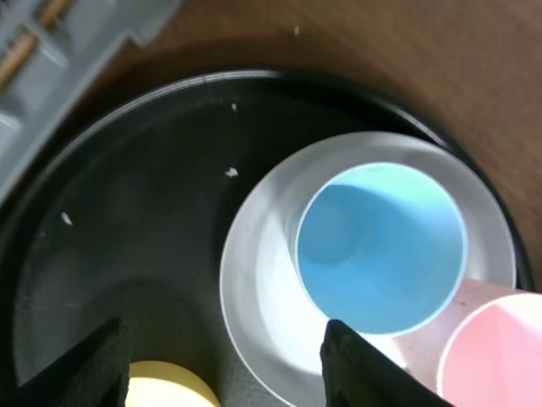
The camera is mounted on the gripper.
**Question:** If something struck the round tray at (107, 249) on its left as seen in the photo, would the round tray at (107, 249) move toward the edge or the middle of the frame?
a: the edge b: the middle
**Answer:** b

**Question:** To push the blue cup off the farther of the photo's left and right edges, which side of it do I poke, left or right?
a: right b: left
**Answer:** a

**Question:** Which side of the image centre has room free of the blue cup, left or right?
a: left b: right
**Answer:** a

